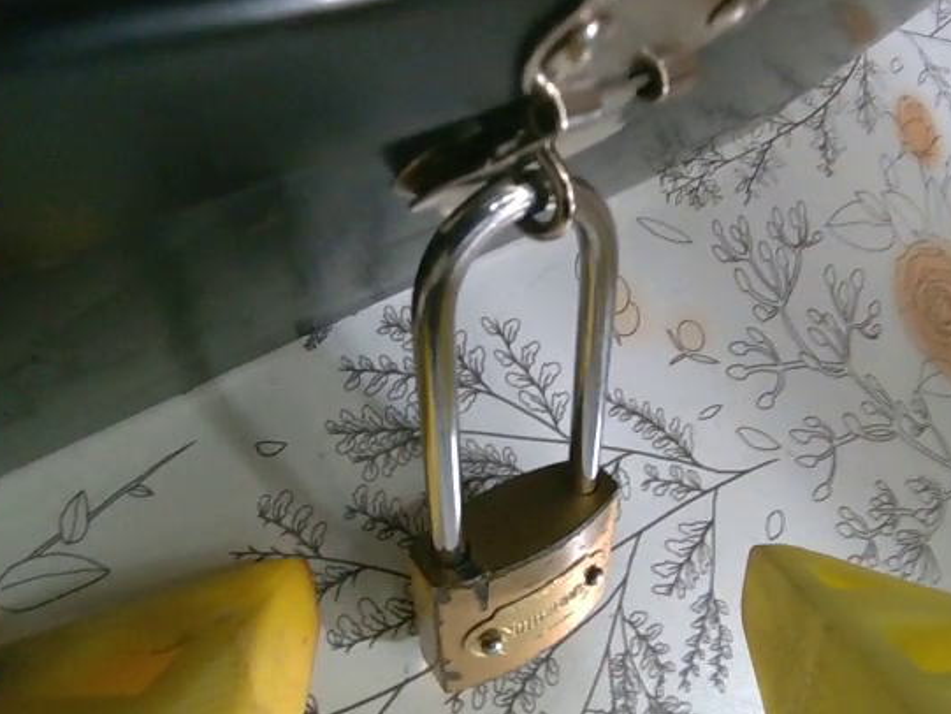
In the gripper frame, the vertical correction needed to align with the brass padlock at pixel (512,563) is 1 centimetre up.
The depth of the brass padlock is 9 centimetres.
